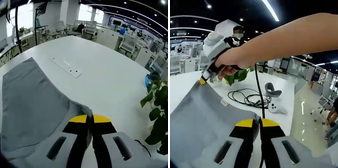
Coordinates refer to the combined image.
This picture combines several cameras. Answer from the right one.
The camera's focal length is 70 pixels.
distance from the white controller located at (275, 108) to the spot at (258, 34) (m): 4.68
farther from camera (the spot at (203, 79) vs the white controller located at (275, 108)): white controller located at (275, 108)
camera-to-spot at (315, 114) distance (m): 1.67
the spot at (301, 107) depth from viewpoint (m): 2.09
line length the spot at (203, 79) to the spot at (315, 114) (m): 2.81
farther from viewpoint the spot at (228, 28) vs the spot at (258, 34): spot at (258, 34)
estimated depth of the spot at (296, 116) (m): 1.65
